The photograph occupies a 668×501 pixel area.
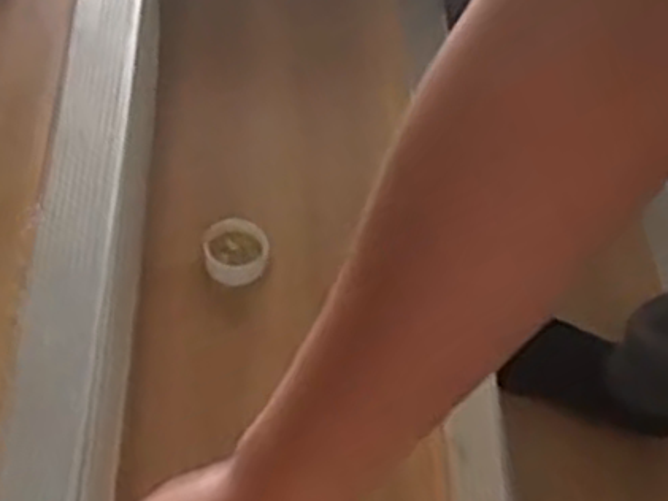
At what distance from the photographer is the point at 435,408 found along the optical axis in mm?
374

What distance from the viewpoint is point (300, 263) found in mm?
851

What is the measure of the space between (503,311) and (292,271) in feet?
1.617

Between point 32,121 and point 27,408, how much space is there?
196 mm

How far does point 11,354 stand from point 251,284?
0.300 m

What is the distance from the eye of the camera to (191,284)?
2.684 feet

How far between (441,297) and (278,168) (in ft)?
2.077

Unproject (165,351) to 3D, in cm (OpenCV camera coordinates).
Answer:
(-12.3, 7.4, 79.4)

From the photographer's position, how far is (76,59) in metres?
0.672

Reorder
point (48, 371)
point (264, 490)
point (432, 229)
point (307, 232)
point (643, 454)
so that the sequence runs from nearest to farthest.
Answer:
point (432, 229)
point (264, 490)
point (48, 371)
point (307, 232)
point (643, 454)

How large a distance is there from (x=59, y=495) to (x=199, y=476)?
0.107m

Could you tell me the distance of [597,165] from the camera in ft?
1.112

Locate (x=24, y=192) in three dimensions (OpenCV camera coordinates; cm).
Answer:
(-17.8, -3.3, 61.6)

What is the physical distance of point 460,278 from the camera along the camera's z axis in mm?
354

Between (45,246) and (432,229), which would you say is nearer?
(432,229)

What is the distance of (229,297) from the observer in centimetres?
82.6

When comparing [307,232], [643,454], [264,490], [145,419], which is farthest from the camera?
[643,454]

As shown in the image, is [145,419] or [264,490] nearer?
[264,490]

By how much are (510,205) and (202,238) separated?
1.673 ft

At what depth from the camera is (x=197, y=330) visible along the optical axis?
0.807 metres

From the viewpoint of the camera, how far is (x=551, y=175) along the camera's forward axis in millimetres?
341

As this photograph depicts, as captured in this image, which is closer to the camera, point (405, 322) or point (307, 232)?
point (405, 322)

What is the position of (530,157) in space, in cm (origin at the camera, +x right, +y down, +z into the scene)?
(6.0, -2.8, 33.8)
